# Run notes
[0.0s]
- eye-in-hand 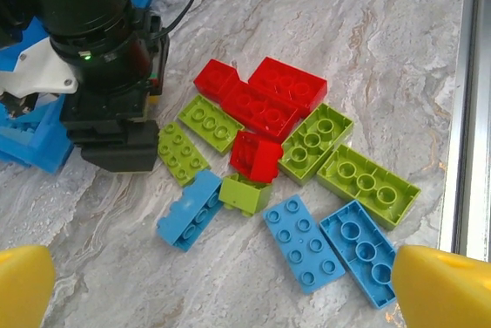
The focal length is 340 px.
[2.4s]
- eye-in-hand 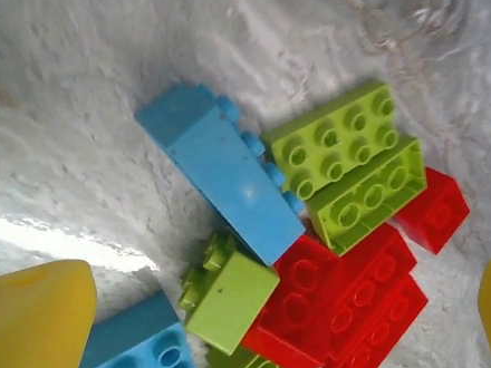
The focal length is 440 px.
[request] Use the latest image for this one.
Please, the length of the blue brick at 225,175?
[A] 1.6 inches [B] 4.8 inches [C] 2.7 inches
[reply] C
